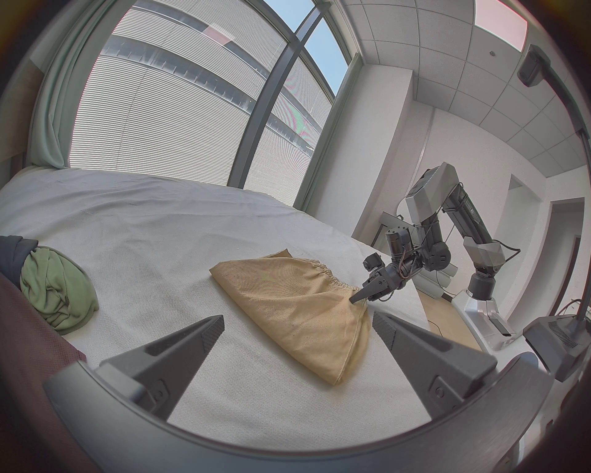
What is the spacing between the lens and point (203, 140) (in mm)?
1011

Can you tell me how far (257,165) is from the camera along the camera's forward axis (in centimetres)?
146.4

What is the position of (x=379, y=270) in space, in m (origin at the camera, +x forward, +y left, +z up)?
(0.296, -0.170, -0.069)

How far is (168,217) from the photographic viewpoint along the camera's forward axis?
367mm

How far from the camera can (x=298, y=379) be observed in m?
0.150

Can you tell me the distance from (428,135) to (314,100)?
200.0 cm

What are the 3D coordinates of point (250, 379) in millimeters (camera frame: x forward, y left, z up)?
(132, 49, -154)

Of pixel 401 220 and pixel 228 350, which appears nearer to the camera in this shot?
pixel 228 350

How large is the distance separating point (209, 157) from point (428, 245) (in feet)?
4.817

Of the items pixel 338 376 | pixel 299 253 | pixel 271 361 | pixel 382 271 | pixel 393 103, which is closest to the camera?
pixel 338 376

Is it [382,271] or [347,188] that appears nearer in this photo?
[382,271]

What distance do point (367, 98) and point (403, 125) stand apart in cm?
72.7

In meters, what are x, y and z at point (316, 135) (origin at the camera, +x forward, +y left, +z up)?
(1.906, -0.284, 1.359)

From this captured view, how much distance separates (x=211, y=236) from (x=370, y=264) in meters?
0.395

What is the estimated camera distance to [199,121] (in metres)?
0.895

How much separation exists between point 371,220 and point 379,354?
2545 millimetres

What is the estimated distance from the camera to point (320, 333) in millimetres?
187

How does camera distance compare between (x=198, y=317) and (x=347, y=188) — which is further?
(x=347, y=188)

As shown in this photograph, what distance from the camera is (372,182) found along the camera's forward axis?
6.009ft

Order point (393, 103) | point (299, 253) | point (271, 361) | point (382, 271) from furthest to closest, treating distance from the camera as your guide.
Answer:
point (393, 103) > point (299, 253) > point (382, 271) > point (271, 361)

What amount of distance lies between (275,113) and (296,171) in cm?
78.1

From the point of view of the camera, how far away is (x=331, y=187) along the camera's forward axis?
2052 mm

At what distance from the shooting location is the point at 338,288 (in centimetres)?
32.4
